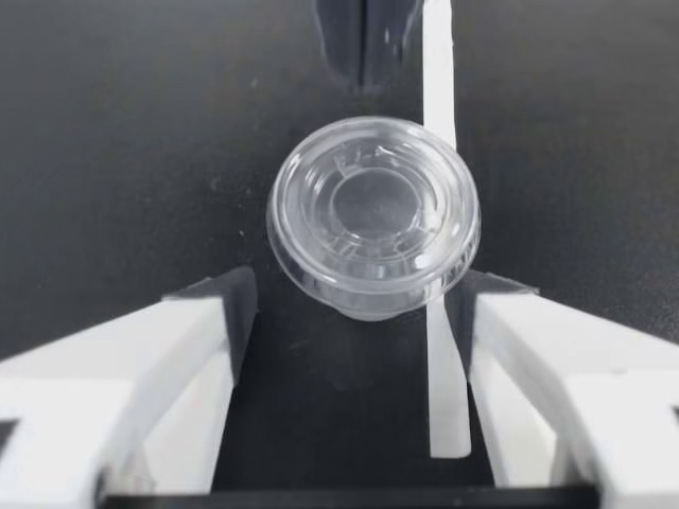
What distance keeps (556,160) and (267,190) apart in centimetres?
7.8

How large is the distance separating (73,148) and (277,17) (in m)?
0.073

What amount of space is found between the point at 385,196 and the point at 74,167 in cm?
9.2

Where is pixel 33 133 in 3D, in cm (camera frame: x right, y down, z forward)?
(-9.0, -3.3, 18.6)

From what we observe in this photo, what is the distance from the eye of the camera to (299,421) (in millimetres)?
149

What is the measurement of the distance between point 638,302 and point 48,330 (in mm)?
141

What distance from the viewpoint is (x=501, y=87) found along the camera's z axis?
19.5cm

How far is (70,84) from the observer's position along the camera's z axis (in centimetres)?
19.5

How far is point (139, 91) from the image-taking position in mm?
193

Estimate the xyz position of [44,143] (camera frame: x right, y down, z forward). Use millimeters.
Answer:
(-86, -29, 185)

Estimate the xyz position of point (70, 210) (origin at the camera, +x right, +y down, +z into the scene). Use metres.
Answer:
(-0.075, -0.010, 0.174)

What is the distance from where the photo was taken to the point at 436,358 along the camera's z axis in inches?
6.16

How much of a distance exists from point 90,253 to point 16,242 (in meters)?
0.020

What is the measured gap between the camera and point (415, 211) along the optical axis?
5.42 inches

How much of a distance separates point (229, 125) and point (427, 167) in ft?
0.232

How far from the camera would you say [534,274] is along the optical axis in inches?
6.56

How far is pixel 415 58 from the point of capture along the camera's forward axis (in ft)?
0.657

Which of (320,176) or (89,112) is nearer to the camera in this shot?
(320,176)

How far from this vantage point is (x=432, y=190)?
13.9cm

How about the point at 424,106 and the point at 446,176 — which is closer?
the point at 446,176

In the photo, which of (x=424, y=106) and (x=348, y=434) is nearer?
(x=348, y=434)
